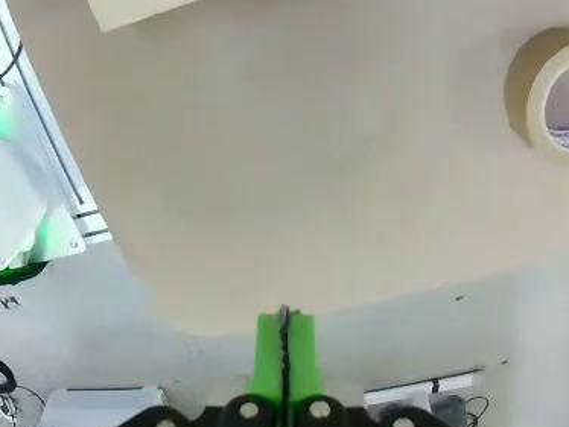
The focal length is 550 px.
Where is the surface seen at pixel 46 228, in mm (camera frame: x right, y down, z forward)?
(-309, 21, 660)

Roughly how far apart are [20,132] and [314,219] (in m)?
0.376

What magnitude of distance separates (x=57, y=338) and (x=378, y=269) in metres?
1.653

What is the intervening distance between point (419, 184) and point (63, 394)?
1956 millimetres

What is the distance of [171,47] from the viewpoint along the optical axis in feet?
1.360

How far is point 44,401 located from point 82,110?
199.6 cm

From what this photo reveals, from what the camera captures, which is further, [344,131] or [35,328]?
[35,328]

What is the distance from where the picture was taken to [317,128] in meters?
0.454

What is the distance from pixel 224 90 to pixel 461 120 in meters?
0.205

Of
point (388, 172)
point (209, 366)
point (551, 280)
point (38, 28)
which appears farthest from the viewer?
point (209, 366)

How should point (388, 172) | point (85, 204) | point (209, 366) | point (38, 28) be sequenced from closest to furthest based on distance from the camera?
point (38, 28), point (388, 172), point (85, 204), point (209, 366)

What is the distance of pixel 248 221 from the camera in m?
0.498

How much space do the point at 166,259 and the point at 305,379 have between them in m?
0.421

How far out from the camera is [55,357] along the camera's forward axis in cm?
189.4

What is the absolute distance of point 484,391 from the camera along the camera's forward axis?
203.1 cm

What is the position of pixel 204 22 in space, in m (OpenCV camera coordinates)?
(-0.062, -0.150, 0.404)

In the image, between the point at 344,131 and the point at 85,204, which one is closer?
the point at 344,131

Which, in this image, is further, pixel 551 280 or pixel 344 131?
pixel 551 280

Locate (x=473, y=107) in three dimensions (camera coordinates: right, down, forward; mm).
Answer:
(164, -91, 444)

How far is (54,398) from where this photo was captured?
1961mm

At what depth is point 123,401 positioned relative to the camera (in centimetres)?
188.4

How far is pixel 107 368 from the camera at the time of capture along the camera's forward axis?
192.2 centimetres

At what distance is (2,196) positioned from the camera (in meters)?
0.551
